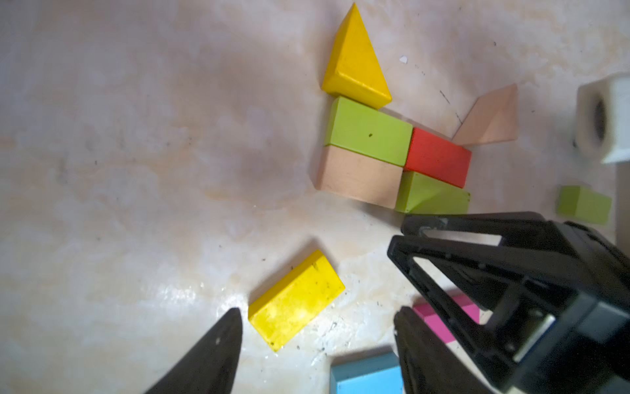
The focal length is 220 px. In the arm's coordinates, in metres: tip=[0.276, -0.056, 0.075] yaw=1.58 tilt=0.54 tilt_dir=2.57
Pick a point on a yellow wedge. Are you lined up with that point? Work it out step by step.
Yellow wedge: pixel (355, 65)
Spot straight below the gripper: (293, 273)
Offset right in the picture: about 0.033 m
Offset up in the picture: about 0.120 m
Picture right, in the arm's axes = (cos(yaw), sin(yaw)) = (cos(1.58), sin(1.58)) = (-0.009, 1.000)
Picture up, in the arm's axes = (-sin(yaw), cos(yaw)) = (-1.000, -0.009)
Move = offset right * picture right + offset up * picture up = 0.033 * (-0.009, 1.000) + 0.120 * (-1.000, -0.009) = (-0.120, 0.032) m
New position = tip + move = (0.276, -0.056) + (-0.120, 0.032) = (0.156, -0.024) m
Length of the move = sqrt((-0.120)^2 + 0.032^2) = 0.124 m
Lined up (within 0.02 m)? 0.124 >= 0.02, so no
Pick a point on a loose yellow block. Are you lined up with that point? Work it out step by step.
Loose yellow block: pixel (297, 300)
Spot straight below the gripper: (293, 273)
Offset right in the picture: about 0.002 m
Offset up in the picture: about -0.016 m
Picture right, in the arm's axes = (cos(yaw), sin(yaw)) = (cos(1.58), sin(1.58)) = (-0.009, 1.000)
Picture up, in the arm's axes = (-sin(yaw), cos(yaw)) = (-1.000, -0.009)
Move = offset right * picture right + offset up * picture up = 0.002 * (-0.009, 1.000) + (-0.016) * (-1.000, -0.009) = (0.016, 0.002) m
New position = tip + move = (0.276, -0.056) + (0.016, 0.002) = (0.292, -0.054) m
Length of the move = sqrt(0.016^2 + 0.002^2) = 0.016 m
Lined up (within 0.02 m)? 0.016 < 0.02, so yes
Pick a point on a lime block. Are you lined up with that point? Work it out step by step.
Lime block: pixel (370, 136)
Spot straight below the gripper: (293, 273)
Offset right in the picture: about 0.053 m
Offset up in the picture: about 0.086 m
Picture right, in the arm's axes = (cos(yaw), sin(yaw)) = (cos(1.58), sin(1.58)) = (-0.009, 1.000)
Picture up, in the arm's axes = (-sin(yaw), cos(yaw)) = (-1.000, -0.009)
Move = offset right * picture right + offset up * picture up = 0.053 * (-0.009, 1.000) + 0.086 * (-1.000, -0.009) = (-0.086, 0.052) m
New position = tip + move = (0.276, -0.056) + (-0.086, 0.052) = (0.190, -0.004) m
Length of the move = sqrt((-0.086)^2 + 0.052^2) = 0.100 m
Lined up (within 0.02 m)? 0.100 >= 0.02, so no
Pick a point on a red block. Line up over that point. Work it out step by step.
Red block: pixel (438, 158)
Spot straight below the gripper: (293, 273)
Offset right in the picture: about 0.112 m
Offset up in the picture: about 0.074 m
Picture right, in the arm's axes = (cos(yaw), sin(yaw)) = (cos(1.58), sin(1.58)) = (-0.009, 1.000)
Picture up, in the arm's axes = (-sin(yaw), cos(yaw)) = (-1.000, -0.009)
Move = offset right * picture right + offset up * picture up = 0.112 * (-0.009, 1.000) + 0.074 * (-1.000, -0.009) = (-0.075, 0.111) m
New position = tip + move = (0.276, -0.056) + (-0.075, 0.111) = (0.201, 0.055) m
Length of the move = sqrt((-0.075)^2 + 0.111^2) = 0.134 m
Lined up already (within 0.02 m)? 0.134 >= 0.02, so no
